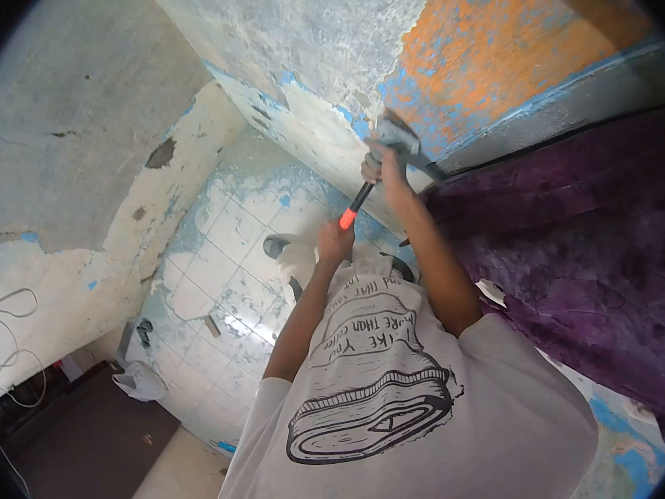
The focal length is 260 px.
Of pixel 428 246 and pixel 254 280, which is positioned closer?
pixel 428 246

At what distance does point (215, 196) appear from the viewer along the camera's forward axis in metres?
1.46

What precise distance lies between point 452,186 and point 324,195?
45.32 inches

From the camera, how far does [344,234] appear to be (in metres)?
0.56

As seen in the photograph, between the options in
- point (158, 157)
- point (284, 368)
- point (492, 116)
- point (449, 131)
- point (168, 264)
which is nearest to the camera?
point (492, 116)

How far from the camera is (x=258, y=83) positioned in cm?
64.9

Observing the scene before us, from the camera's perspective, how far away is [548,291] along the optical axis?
1.377 ft

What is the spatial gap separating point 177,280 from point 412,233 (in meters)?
1.62

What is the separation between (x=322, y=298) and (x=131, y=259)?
127.5 cm

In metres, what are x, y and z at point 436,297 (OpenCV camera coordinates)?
(0.175, 0.080, 0.403)

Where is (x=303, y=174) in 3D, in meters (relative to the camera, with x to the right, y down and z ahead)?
(-0.170, -0.442, 1.471)

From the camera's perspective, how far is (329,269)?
53.2 centimetres

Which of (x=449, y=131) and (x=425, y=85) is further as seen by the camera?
(x=449, y=131)

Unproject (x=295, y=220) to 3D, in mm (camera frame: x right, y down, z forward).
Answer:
(-221, -171, 1497)

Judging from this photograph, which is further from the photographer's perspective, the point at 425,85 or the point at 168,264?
the point at 168,264

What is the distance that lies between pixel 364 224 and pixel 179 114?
3.783 feet

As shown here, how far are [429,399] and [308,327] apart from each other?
0.922ft

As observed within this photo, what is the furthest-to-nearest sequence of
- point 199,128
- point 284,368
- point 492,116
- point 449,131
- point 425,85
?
1. point 199,128
2. point 284,368
3. point 449,131
4. point 425,85
5. point 492,116

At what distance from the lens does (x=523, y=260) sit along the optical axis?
0.48 metres

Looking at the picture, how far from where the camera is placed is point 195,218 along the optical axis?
1.48 m

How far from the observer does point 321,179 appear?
1459 mm

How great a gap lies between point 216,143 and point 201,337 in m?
1.26

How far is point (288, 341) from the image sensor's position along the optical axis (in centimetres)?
42.8
